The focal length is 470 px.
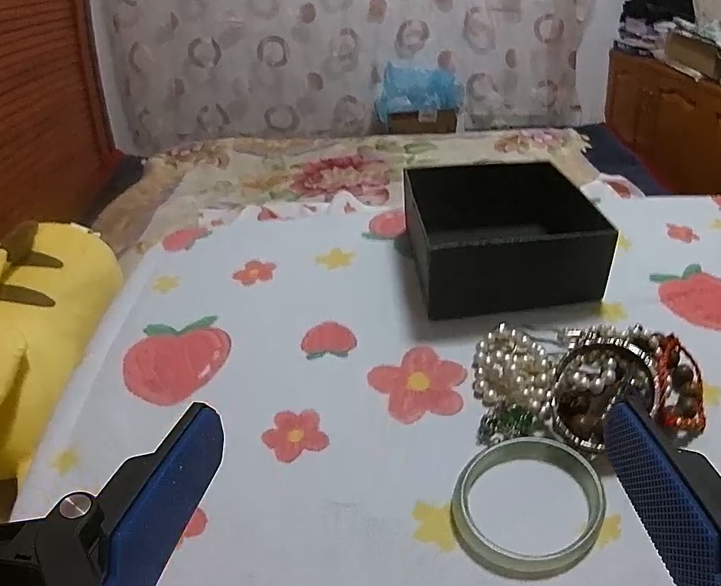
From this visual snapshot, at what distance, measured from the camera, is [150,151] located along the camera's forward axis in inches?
84.21

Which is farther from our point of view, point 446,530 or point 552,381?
point 552,381

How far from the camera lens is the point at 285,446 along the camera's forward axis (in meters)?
0.24

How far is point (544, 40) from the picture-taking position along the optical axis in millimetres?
1838

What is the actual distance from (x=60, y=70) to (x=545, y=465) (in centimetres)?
126.1

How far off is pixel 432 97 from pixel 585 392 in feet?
6.44

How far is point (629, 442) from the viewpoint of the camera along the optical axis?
0.298 ft

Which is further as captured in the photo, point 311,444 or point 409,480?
point 311,444

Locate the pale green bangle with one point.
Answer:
(528, 518)

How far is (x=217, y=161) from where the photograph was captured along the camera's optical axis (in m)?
1.30

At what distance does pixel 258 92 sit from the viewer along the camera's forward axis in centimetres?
200.7

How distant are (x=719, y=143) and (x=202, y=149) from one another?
1.78m

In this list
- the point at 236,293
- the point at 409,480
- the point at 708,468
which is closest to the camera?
the point at 708,468

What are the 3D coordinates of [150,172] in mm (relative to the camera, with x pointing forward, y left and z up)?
(1205, 597, 329)

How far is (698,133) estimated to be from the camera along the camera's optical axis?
1381 millimetres

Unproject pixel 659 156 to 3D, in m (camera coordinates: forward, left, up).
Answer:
(1.685, -1.283, 0.590)

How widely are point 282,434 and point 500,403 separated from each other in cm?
11.8

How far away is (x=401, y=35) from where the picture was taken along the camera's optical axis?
6.218ft
